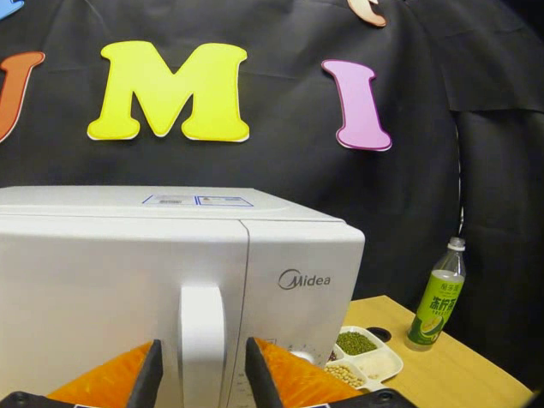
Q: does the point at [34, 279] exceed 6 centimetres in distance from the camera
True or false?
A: True
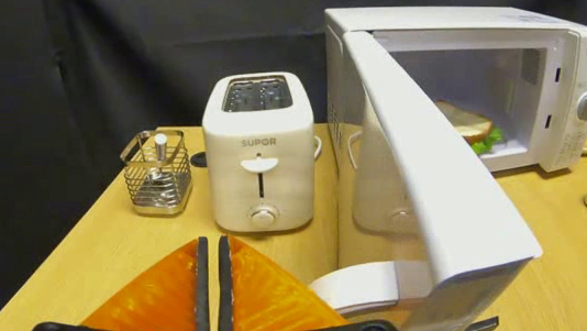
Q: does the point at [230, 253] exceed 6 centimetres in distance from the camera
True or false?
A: True
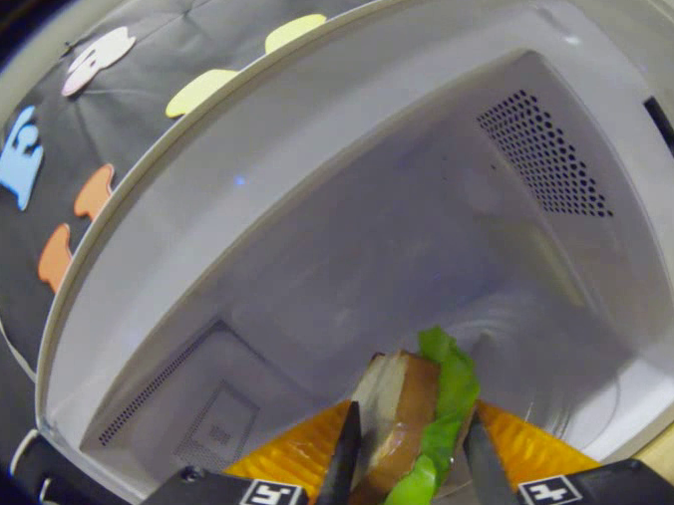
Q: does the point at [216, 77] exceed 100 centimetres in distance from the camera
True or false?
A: False
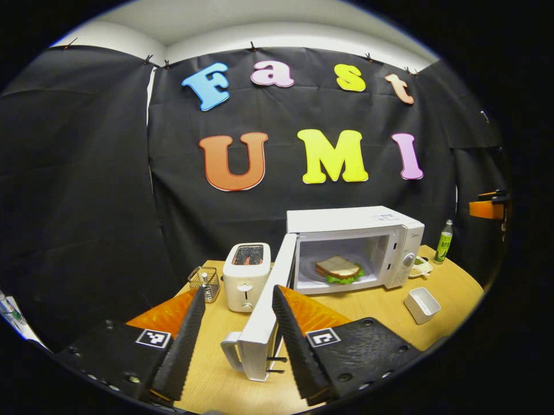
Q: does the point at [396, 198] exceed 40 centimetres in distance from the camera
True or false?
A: True
